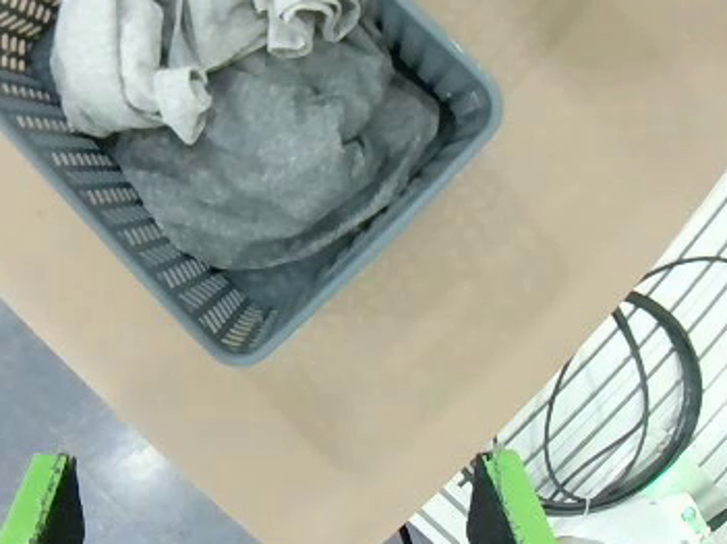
**Camera distance of point [218, 526]?**
58.4in

**Which has the larger distance to the camera, point [371, 152] or point [19, 375]?**
Point [19, 375]

**distance from camera to point [204, 396]?**
21.9in

